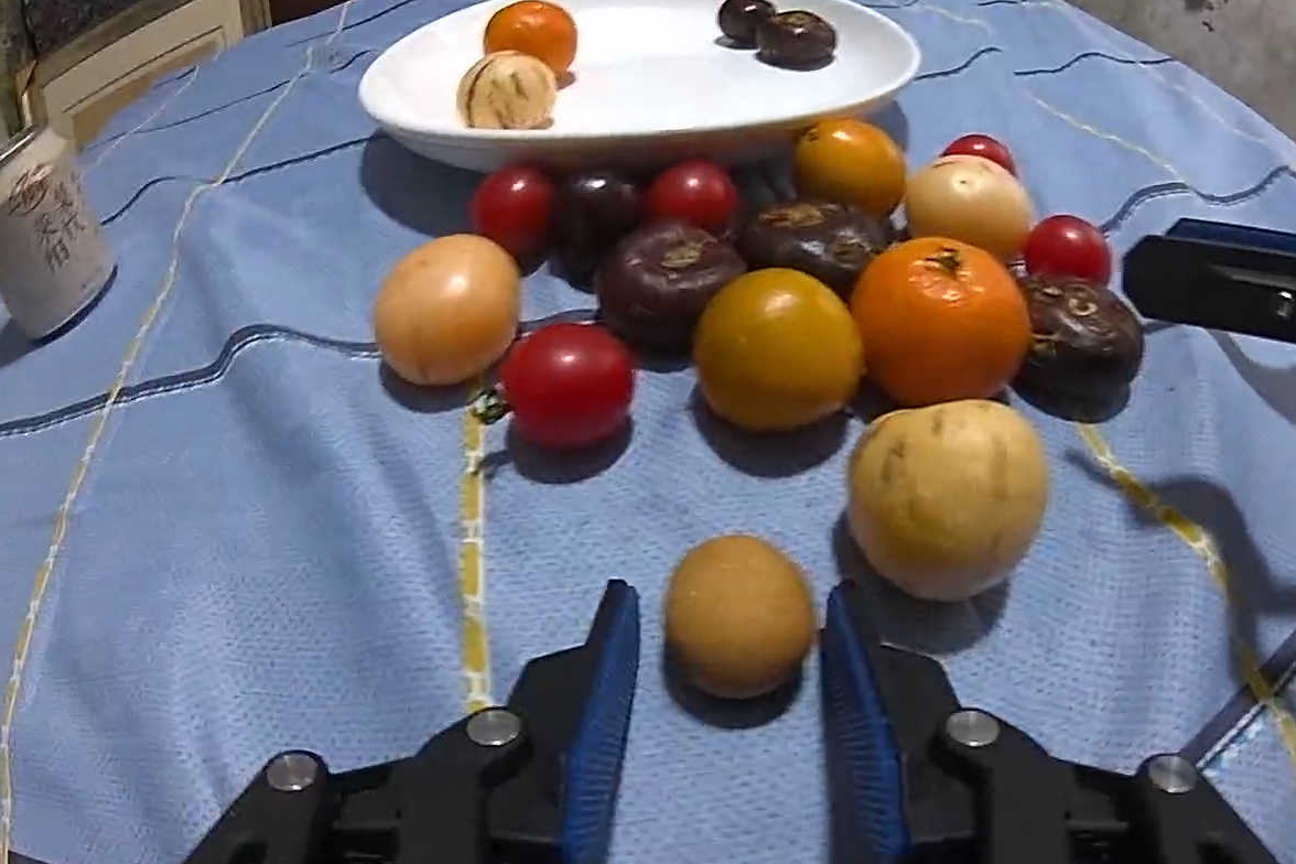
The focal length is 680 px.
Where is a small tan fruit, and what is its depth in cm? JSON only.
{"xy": [740, 617], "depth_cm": 10.7}
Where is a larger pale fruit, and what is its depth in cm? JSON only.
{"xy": [947, 496], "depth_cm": 10.8}
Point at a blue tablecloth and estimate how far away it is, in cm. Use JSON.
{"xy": [187, 546], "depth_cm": 13.1}
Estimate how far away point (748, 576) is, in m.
0.111
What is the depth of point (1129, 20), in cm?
126.0
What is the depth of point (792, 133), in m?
0.205
